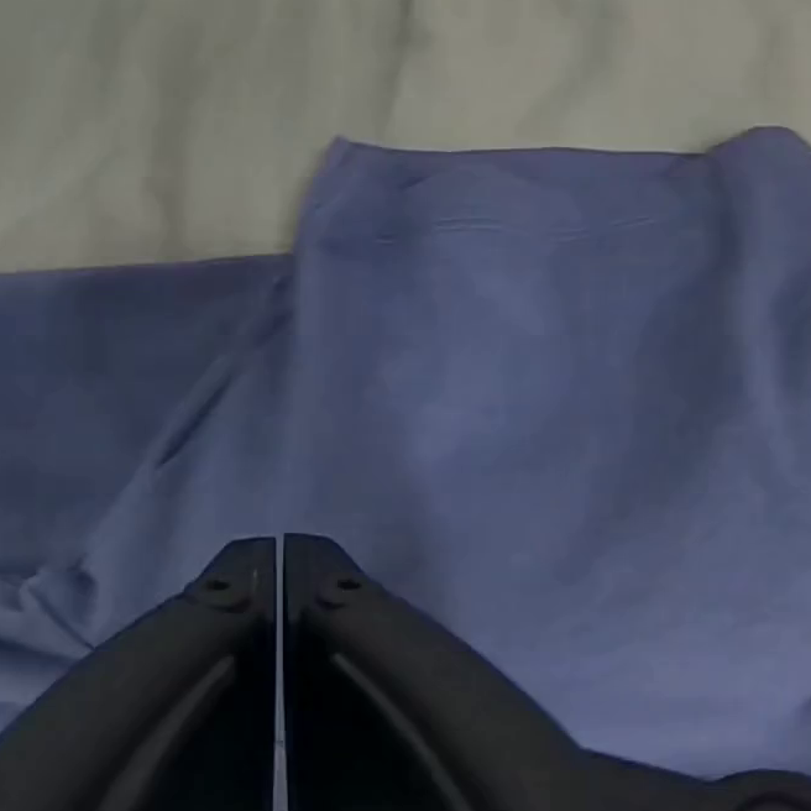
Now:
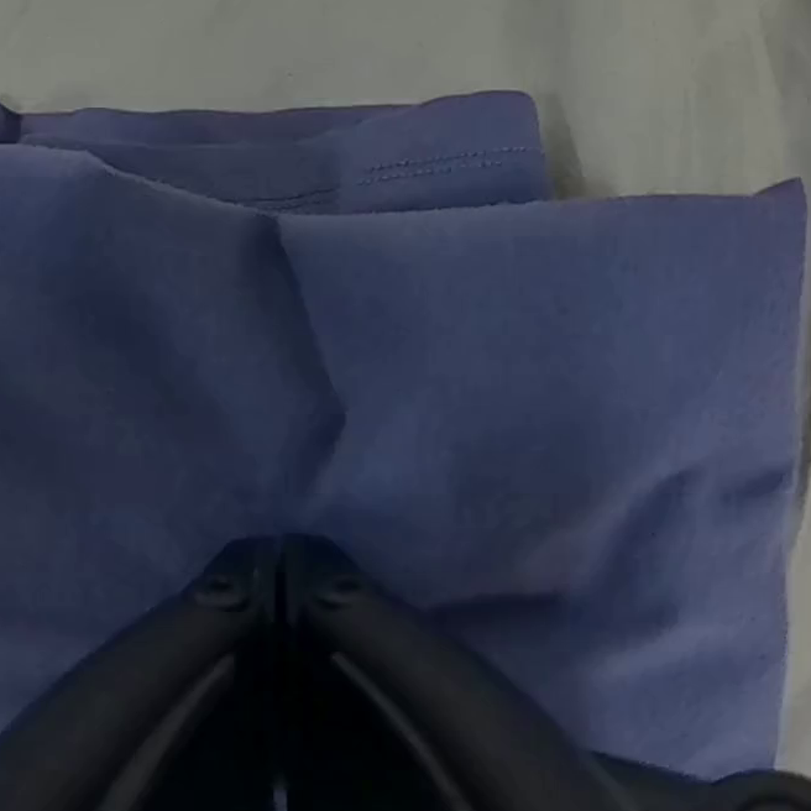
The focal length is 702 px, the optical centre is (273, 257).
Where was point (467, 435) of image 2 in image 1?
[80, 420]
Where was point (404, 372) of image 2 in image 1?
[45, 386]
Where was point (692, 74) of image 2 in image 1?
[272, 164]
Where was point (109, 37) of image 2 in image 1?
out of view
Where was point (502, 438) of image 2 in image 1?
[100, 420]
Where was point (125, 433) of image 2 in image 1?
out of view
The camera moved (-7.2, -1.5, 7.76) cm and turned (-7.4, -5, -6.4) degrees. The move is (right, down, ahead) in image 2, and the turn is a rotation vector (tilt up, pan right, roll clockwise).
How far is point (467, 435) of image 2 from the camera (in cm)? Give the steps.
Same point in image 1: (80, 420)
Lens distortion: too large to triangulate
Depth by eye ≈ 11.3 cm
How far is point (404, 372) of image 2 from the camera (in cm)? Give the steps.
Same point in image 1: (45, 386)
Lens distortion: too large to triangulate
Depth by eye ≈ 11.9 cm
